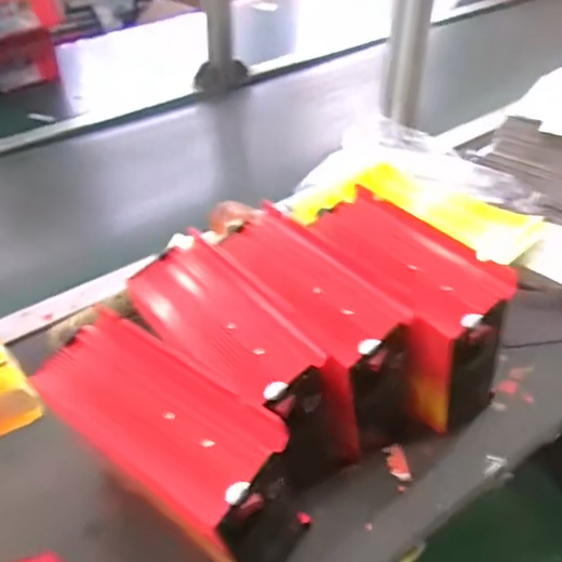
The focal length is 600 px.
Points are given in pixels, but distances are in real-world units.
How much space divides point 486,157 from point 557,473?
2.287ft

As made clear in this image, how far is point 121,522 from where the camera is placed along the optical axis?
1.495 ft

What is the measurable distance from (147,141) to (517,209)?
0.642 meters

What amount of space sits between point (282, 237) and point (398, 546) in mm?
259

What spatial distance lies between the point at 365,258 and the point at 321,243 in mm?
39

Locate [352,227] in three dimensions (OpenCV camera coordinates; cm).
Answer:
(6.0, -4.4, 51.4)

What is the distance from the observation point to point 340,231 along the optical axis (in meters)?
0.513

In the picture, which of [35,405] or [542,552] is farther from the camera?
[542,552]

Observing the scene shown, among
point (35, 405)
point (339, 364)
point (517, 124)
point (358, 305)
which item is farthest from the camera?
point (517, 124)

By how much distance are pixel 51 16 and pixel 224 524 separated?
1.005 meters

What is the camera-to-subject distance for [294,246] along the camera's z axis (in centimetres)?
49.6

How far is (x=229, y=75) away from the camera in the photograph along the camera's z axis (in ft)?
3.473

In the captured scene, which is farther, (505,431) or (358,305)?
(505,431)

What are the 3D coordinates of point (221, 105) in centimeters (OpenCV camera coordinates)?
(-10.5, -30.4, 106.7)

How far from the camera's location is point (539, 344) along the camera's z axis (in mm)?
619

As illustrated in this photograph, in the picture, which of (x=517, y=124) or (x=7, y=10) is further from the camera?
(x=7, y=10)

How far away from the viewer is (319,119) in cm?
113.7

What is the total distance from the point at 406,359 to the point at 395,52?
0.463 m

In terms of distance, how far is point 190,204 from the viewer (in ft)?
3.859

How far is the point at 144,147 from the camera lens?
1.075m

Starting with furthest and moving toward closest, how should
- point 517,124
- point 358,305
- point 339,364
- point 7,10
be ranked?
1. point 7,10
2. point 517,124
3. point 358,305
4. point 339,364

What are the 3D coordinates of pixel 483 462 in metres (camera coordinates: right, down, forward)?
(0.168, 0.150, 0.502)

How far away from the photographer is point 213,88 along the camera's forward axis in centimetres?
106.0
